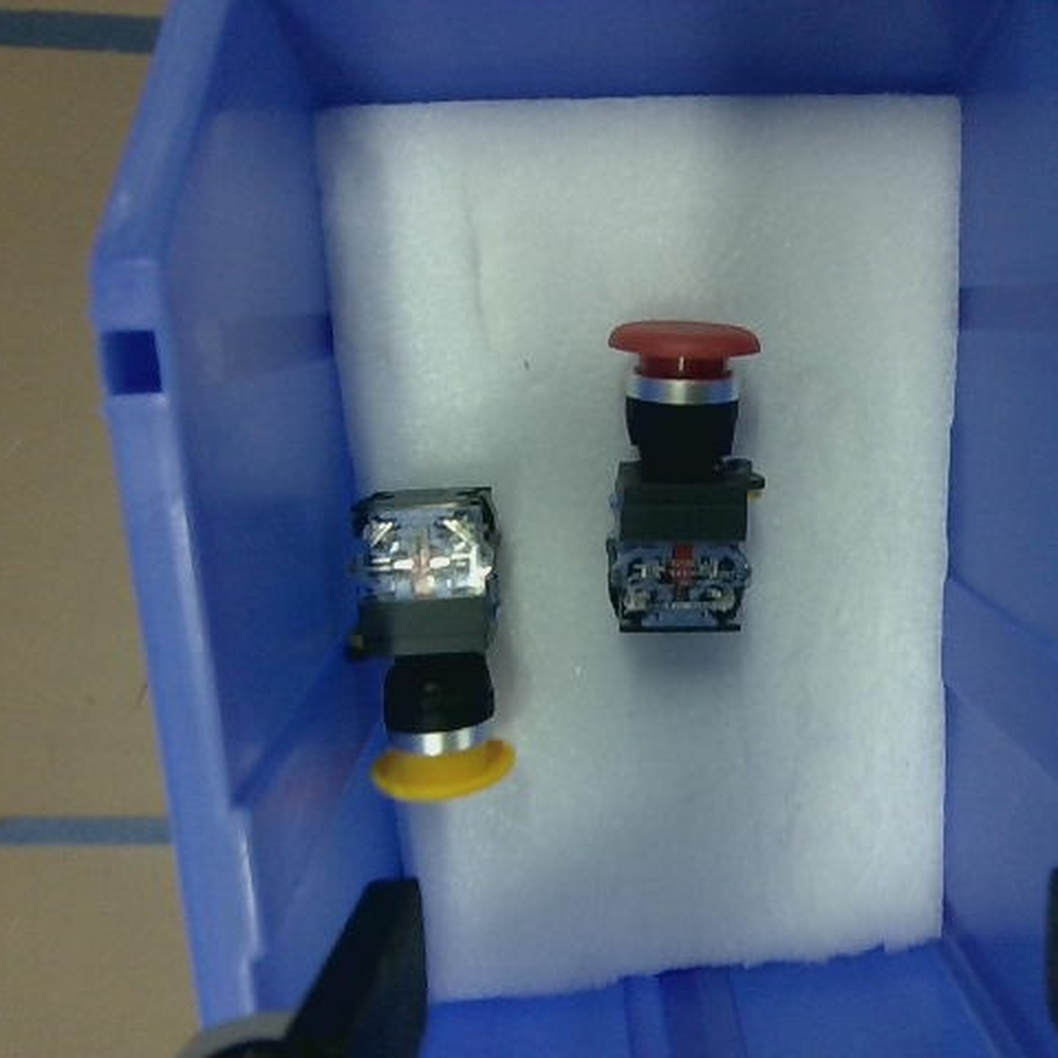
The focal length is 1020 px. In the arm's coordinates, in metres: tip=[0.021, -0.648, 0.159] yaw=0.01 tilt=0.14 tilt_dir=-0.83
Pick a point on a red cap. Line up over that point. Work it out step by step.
Red cap: at (673, 347)
Going straight down, the gripper lands at: (648, 639)
Offset right in the picture ≈ 0.004 m
Offset up in the picture ≈ 0.082 m
Picture right, in the arm's axes = (cos(yaw), sin(yaw)) = (cos(0.01), sin(0.01)) = (1.000, 0.010)
Picture up, in the arm's axes = (-sin(yaw), cos(yaw)) = (-0.010, 1.000)
Move = offset right * picture right + offset up * picture up = 0.004 * (1.000, 0.010) + 0.082 * (-0.010, 1.000) = (0.003, 0.082) m
Target = tip + move = (0.021, -0.648) + (0.003, 0.082) = (0.024, -0.566) m
Length of the move = sqrt(0.003^2 + 0.082^2) = 0.082 m
Lined up before moving (within 0.02 m)? 0.082 >= 0.02, so no
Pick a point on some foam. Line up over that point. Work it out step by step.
Foam: at (721, 799)
Going straight down, the gripper lands at: (648, 639)
Offset right in the picture ≈ 0.021 m
Offset up in the picture ≈ -0.050 m
Picture right, in the arm's axes = (cos(yaw), sin(yaw)) = (cos(0.01), sin(0.01)) = (1.000, 0.010)
Picture up, in the arm's axes = (-sin(yaw), cos(yaw)) = (-0.010, 1.000)
Move = offset right * picture right + offset up * picture up = 0.021 * (1.000, 0.010) + (-0.050) * (-0.010, 1.000) = (0.022, -0.050) m
Target = tip + move = (0.021, -0.648) + (0.022, -0.050) = (0.043, -0.698) m
Length of the move = sqrt(0.022^2 + (-0.050)^2) = 0.055 m
Lined up before moving (within 0.02 m)? 0.055 >= 0.02, so no
